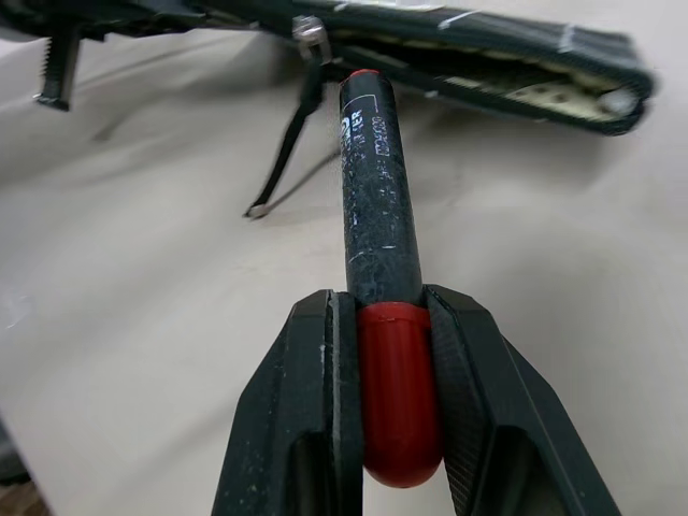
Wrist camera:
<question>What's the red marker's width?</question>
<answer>Approx. 16 mm.</answer>
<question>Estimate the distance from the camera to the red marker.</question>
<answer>Approx. 97 mm.</answer>
